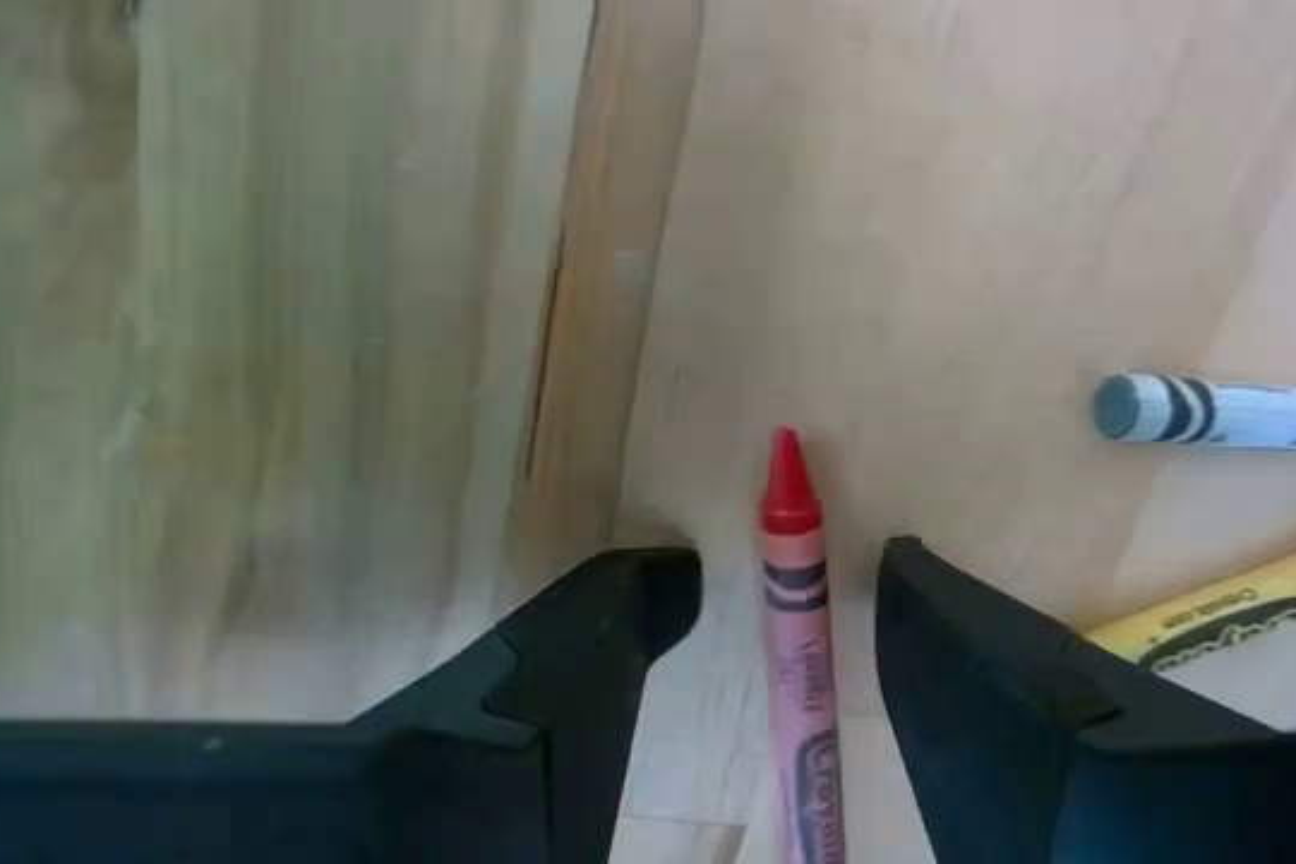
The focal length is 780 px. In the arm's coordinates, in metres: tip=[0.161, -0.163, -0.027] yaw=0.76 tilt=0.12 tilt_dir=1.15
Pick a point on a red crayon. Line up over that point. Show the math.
Red crayon: at (793, 649)
Where the gripper would land: (768, 573)
Error right in the picture ≈ -0.001 m
Error up in the picture ≈ -0.001 m
Picture right, in the arm's axes = (cos(yaw), sin(yaw)) = (cos(0.76), sin(0.76)) = (0.725, 0.689)
Picture up, in the arm's axes = (-sin(yaw), cos(yaw)) = (-0.689, 0.725)
Move = error right × picture right + error up × picture up = -0.001 × (0.725, 0.689) + (-0.001) × (-0.689, 0.725) = (0.000, -0.001) m
New position = tip + move = (0.161, -0.163) + (0.000, -0.001) = (0.161, -0.164) m
Length of the move = √(0.000² + (-0.001)²) = 0.001 m
Lined up already (within 0.02 m)? 0.001 < 0.02, so yes
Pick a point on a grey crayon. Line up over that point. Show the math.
Grey crayon: at (1280, 416)
Where the gripper would land: (768, 573)
Error right in the picture ≈ 0.057 m
Error up in the picture ≈ 0.026 m
Picture right, in the arm's axes = (cos(yaw), sin(yaw)) = (cos(0.76), sin(0.76)) = (0.725, 0.689)
Picture up, in the arm's axes = (-sin(yaw), cos(yaw)) = (-0.689, 0.725)
Move = error right × picture right + error up × picture up = 0.057 × (0.725, 0.689) + 0.026 × (-0.689, 0.725) = (0.023, 0.058) m
New position = tip + move = (0.161, -0.163) + (0.023, 0.058) = (0.184, -0.105) m
Length of the move = √(0.023² + 0.058²) = 0.062 m
Lined up already (within 0.02 m)? 0.062 ≥ 0.02, so no
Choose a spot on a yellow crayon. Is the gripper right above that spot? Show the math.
Yellow crayon: at (1280, 596)
Where the gripper would land: (768, 573)
Error right in the picture ≈ 0.064 m
Error up in the picture ≈ 0.002 m
Picture right, in the arm's axes = (cos(yaw), sin(yaw)) = (cos(0.76), sin(0.76)) = (0.725, 0.689)
Picture up, in the arm's axes = (-sin(yaw), cos(yaw)) = (-0.689, 0.725)
Move = error right × picture right + error up × picture up = 0.064 × (0.725, 0.689) + 0.002 × (-0.689, 0.725) = (0.045, 0.046) m
New position = tip + move = (0.161, -0.163) + (0.045, 0.046) = (0.206, -0.117) m
Length of the move = √(0.045² + 0.046²) = 0.064 m
Lined up (within 0.02 m)? 0.064 ≥ 0.02, so no
